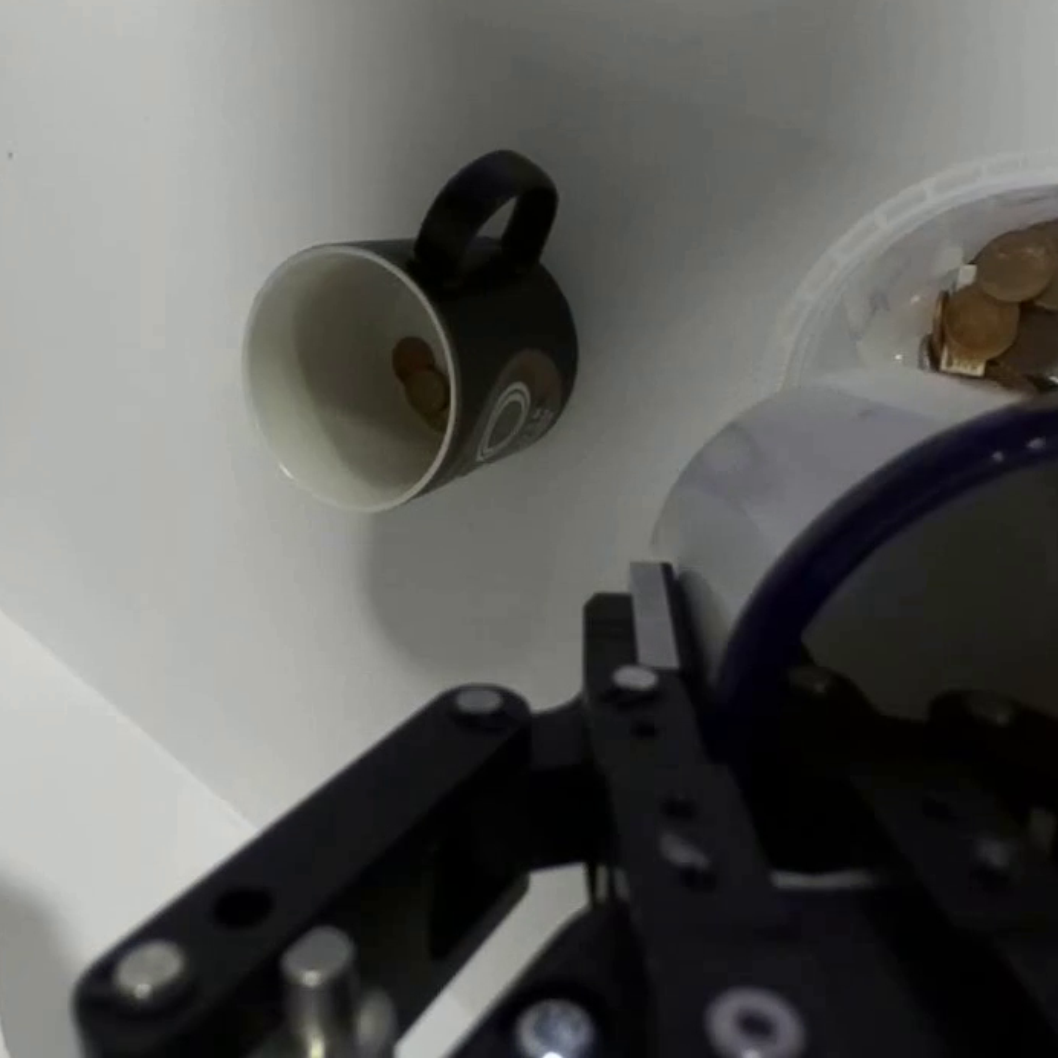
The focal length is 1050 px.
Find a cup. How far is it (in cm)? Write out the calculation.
Location: (370, 318)
Edge pixels: (260, 429), (551, 277)
Apparent span = sqrt((551 - 260)**2 + (429 - 277)**2) = 328 px
Physical span ~ 11.9 cm
Depth = focal length * physical span / apparent span = 1050 * 11.9 / 328 = 38.1 cm
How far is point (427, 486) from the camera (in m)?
0.34
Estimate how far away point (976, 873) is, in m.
0.09
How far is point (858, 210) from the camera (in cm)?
33.3
